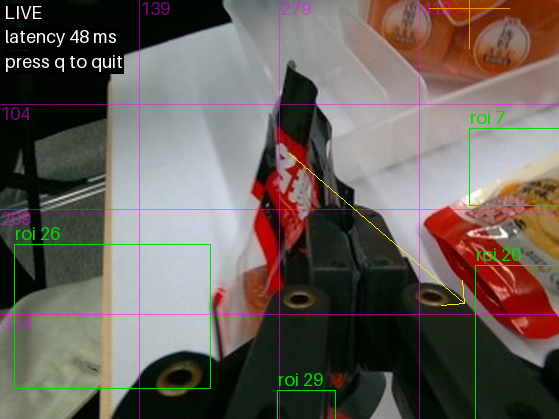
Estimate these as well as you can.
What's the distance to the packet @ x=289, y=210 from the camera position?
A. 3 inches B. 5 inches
B. 5 inches
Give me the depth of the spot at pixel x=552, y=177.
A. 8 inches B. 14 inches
A. 8 inches
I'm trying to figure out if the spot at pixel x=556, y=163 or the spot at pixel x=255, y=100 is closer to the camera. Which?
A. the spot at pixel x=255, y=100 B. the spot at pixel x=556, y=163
B. the spot at pixel x=556, y=163
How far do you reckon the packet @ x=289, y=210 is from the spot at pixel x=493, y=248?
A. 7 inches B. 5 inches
B. 5 inches
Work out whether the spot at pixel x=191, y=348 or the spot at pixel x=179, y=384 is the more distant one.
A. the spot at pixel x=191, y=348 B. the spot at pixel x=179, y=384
A. the spot at pixel x=191, y=348
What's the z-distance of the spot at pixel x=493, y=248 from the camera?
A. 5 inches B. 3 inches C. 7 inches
C. 7 inches
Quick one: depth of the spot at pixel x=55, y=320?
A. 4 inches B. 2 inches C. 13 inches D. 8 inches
C. 13 inches
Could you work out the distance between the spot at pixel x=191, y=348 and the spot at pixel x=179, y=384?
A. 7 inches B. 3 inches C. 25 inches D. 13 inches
A. 7 inches
